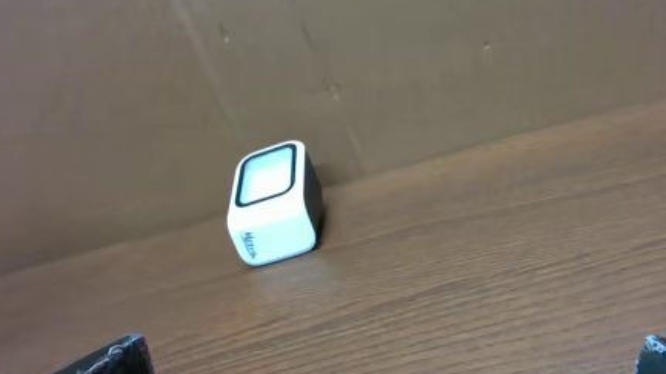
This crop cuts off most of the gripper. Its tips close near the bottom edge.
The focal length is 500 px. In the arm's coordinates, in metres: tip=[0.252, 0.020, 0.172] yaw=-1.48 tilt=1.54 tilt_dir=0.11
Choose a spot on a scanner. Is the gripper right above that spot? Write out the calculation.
Scanner: pixel (276, 202)
Going straight down, the gripper lands: below the picture
Gap right in the picture ≈ -0.177 m
Gap up in the picture ≈ 0.387 m
Picture right, in the arm's axes = (cos(yaw), sin(yaw)) = (cos(-1.48), sin(-1.48)) = (0.091, -0.996)
Picture up, in the arm's axes = (-sin(yaw), cos(yaw)) = (0.996, 0.091)
Move = gap right × picture right + gap up × picture up = -0.177 × (0.091, -0.996) + 0.387 × (0.996, 0.091) = (0.369, 0.212) m
New position = tip + move = (0.252, 0.020) + (0.369, 0.212) = (0.621, 0.232) m
Length of the move = √(0.369² + 0.212²) = 0.426 m
Lined up (within 0.02 m)? 0.426 ≥ 0.02, so no
